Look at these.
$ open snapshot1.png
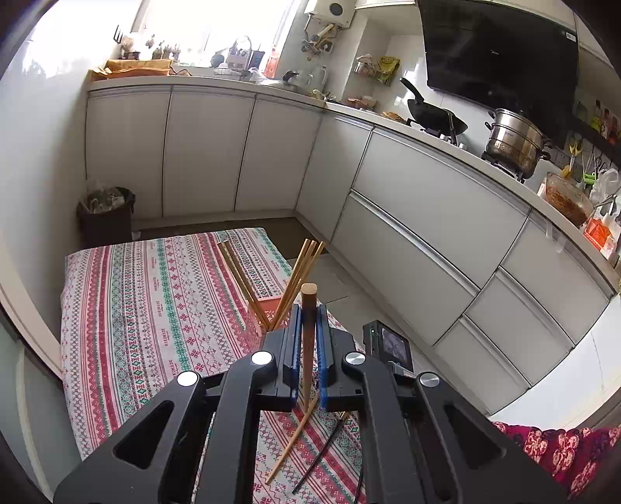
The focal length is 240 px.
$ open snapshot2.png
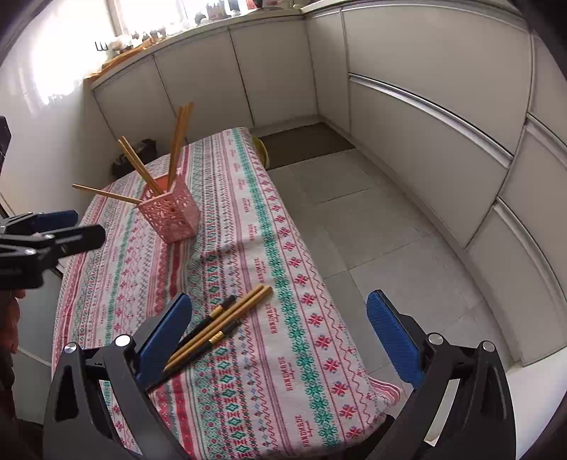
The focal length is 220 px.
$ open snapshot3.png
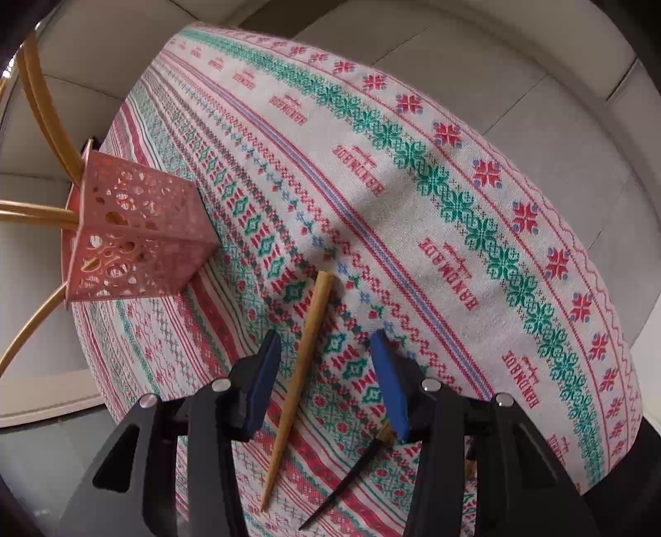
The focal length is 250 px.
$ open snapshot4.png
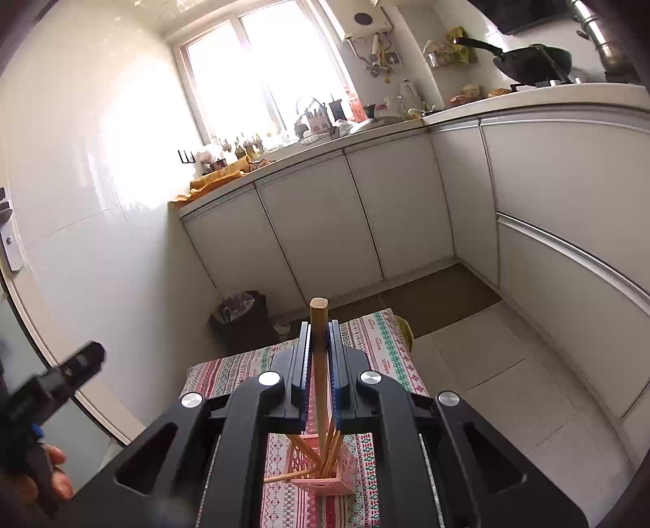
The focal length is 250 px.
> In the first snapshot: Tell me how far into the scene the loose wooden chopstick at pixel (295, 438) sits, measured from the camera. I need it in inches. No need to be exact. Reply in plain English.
Looks like 11 inches.
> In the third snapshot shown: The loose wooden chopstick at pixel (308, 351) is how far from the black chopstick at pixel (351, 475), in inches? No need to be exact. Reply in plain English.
~4 inches
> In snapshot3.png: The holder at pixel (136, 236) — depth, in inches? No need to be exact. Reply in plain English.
The depth is 4 inches.
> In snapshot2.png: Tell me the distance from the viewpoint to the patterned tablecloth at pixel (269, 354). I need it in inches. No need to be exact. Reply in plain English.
Around 8 inches.
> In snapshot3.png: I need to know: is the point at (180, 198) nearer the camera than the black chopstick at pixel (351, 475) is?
no
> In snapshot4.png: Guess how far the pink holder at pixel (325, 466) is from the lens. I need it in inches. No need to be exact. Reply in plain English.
10 inches, roughly.
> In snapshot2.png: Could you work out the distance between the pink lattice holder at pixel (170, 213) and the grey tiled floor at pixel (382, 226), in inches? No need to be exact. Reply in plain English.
That's roughly 25 inches.
